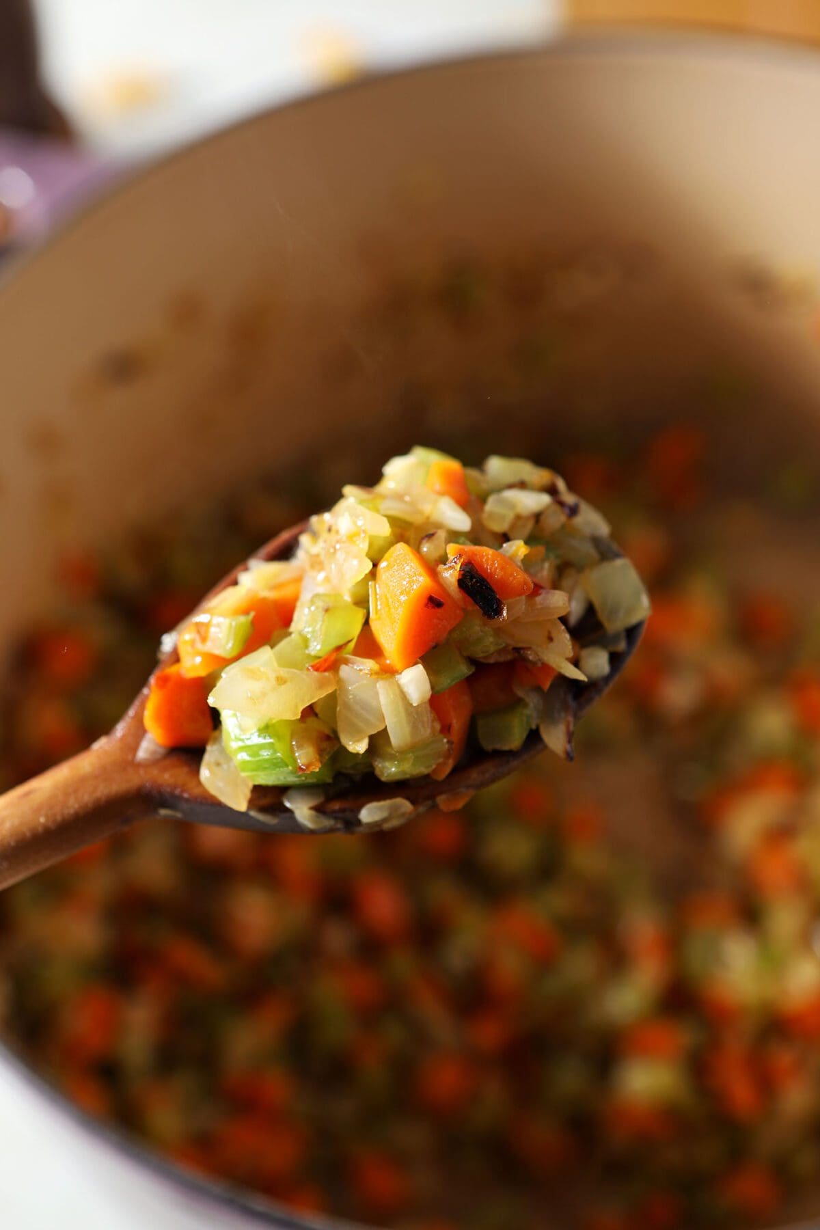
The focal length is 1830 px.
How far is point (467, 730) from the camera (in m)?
0.249
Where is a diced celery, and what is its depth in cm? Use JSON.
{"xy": [269, 754], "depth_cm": 23.7}
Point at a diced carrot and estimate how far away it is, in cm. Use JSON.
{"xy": [410, 607], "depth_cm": 23.2}
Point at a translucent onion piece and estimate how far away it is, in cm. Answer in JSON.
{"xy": [267, 689], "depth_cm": 23.5}
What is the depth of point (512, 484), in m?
0.258
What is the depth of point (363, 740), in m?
0.235
